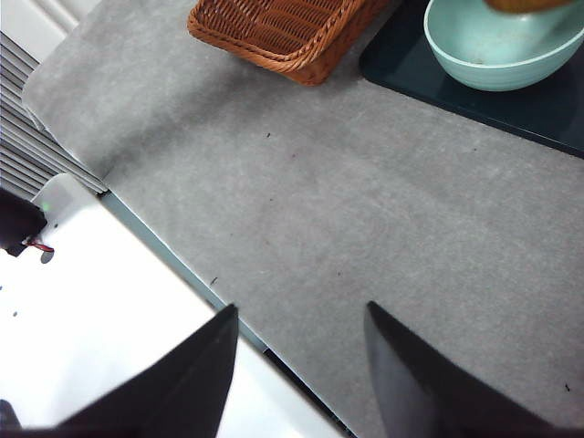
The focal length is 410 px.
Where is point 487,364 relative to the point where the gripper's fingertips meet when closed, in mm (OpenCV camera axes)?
(121, 66, 145)

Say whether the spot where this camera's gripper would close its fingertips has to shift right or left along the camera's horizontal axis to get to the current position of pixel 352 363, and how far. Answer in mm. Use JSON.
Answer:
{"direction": "right", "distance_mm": 38}

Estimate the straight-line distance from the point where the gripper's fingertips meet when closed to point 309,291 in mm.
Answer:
214

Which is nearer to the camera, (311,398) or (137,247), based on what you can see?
(311,398)

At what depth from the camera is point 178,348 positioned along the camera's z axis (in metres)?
0.094

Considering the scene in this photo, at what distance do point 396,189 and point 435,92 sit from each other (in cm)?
9.9

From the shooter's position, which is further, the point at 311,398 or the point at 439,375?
the point at 311,398

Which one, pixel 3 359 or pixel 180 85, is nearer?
pixel 3 359

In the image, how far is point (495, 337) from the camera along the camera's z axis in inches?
10.75

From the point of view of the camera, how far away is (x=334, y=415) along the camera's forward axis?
296 mm

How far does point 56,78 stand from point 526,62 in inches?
25.71

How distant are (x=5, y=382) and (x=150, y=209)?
227 millimetres

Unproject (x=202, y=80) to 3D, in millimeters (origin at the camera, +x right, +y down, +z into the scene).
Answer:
(-119, -167, 503)

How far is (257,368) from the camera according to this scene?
0.325m

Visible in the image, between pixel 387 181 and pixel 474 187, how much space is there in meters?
0.068

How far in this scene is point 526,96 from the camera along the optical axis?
33.1 cm

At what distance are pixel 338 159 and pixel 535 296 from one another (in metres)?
0.191

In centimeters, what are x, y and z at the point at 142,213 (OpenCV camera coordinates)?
(-16.9, -0.5, 44.4)

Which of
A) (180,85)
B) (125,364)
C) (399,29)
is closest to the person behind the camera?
(125,364)

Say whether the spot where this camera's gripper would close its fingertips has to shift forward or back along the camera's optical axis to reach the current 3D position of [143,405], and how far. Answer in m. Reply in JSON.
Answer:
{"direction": "back", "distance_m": 0.051}

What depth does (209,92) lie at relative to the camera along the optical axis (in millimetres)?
488

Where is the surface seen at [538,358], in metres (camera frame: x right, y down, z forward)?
(0.150, 0.088, 0.259)

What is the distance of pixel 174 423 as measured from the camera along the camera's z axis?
7.7cm

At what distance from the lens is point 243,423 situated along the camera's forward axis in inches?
12.20

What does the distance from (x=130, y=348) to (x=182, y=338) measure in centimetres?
5.4

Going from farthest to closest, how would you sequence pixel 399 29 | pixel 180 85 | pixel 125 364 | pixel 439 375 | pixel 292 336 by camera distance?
pixel 180 85 > pixel 399 29 > pixel 125 364 > pixel 292 336 > pixel 439 375

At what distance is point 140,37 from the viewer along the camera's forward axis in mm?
597
